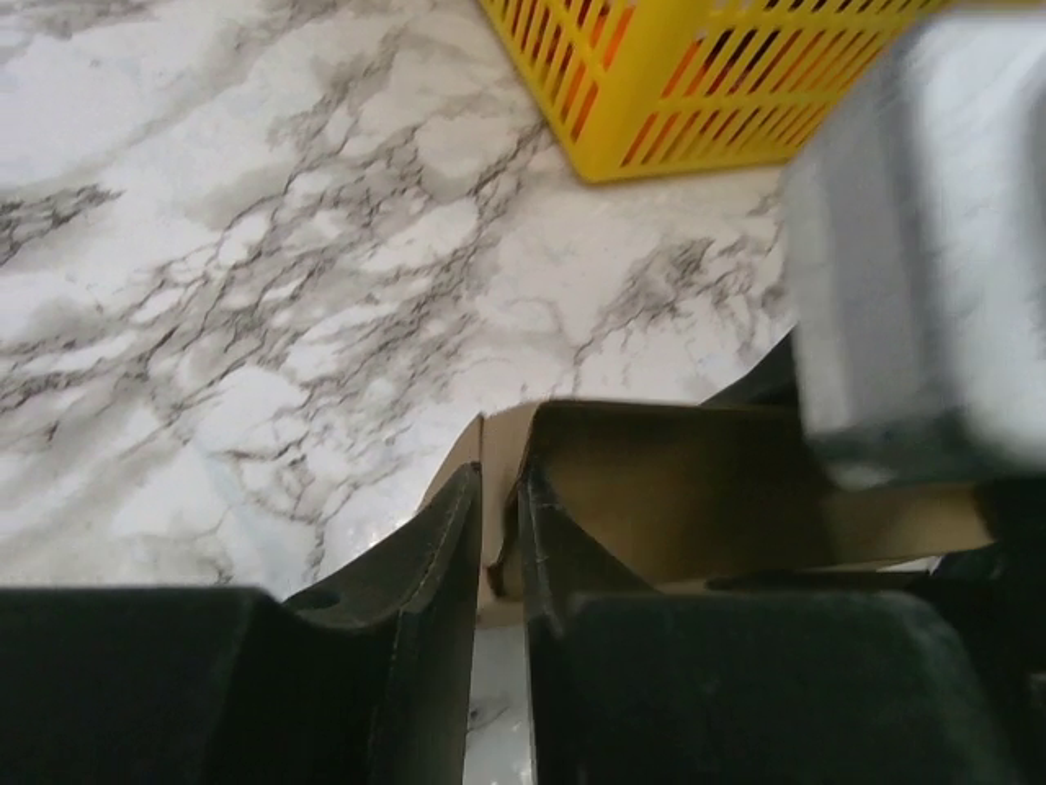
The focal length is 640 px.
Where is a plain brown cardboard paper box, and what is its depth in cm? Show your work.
Location: (695, 494)
Opposite edges: (690, 408), (716, 576)
Span in pixels = sqrt((716 - 690)^2 + (576 - 408)^2) = 170 px
Real span: about 4.9 cm
Distance = focal length * real span / span in pixels = 640 * 4.9 / 170 = 18.4 cm
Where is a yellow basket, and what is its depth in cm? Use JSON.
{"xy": [648, 89], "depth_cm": 29.8}
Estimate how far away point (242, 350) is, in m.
0.264
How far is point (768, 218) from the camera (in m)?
0.409
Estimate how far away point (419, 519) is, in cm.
10.7
